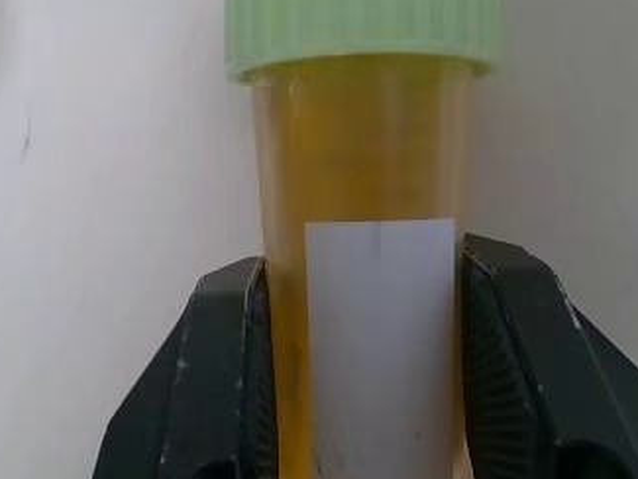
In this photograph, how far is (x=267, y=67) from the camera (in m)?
0.084

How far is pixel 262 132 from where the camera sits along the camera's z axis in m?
0.090

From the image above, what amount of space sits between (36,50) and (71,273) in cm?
3.5

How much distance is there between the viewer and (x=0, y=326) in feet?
0.412

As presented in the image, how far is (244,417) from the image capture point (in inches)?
2.69

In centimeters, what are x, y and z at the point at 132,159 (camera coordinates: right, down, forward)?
(-2.9, -1.2, 11.9)

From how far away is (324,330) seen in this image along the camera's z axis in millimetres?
85

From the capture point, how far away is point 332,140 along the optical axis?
0.272ft

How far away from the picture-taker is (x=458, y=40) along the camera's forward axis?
3.23 inches

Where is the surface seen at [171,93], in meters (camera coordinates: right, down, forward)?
(-0.022, -0.022, 0.116)

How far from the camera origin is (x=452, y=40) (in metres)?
0.082

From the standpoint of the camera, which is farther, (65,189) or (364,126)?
(65,189)

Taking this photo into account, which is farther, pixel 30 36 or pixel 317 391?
pixel 30 36

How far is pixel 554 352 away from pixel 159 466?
1.45 inches

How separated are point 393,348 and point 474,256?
15mm

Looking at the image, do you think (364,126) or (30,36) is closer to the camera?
(364,126)

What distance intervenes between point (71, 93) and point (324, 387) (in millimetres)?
63

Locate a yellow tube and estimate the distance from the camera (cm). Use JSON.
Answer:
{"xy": [358, 266], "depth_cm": 8.3}
